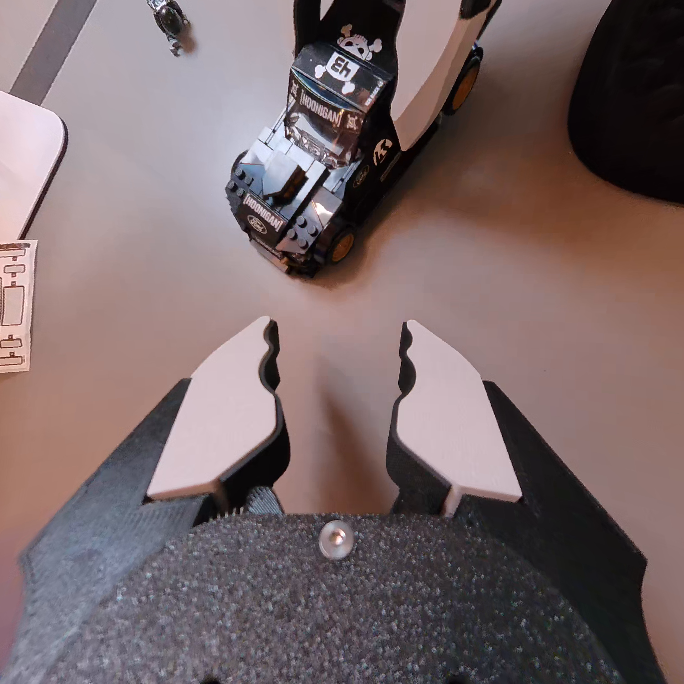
Operator: Work out how far pixel <662, 597> is from the camera's viewpoint. Answer in cm. No need to be exact. Number only.
Robot: 12
Operator: Work out how far pixel <339, 199> is from the camera's viewpoint. Answer in cm. No need to be exact. Number only.
Robot: 14
Operator: Work out how far pixel <342, 365> is from the camera's viewpoint. Answer in cm. No need to be exact. Number only.
Robot: 17
Operator: Work out how far pixel <271, 409> is from the camera's viewpoint. Answer in cm. No need to be exact. Number only.
Robot: 8
Operator: Work out how far pixel <102, 185> is from the camera's viewpoint. Answer in cm. No need to be exact. Number only.
Robot: 23
Operator: Work out how far pixel <473, 379> is from the camera's viewpoint. Answer in cm. No need to be exact. Number only.
Robot: 9
Operator: Could you estimate how far pixel <640, 268> is from the camera, in cm? No need to be exact. Number only.
Robot: 14
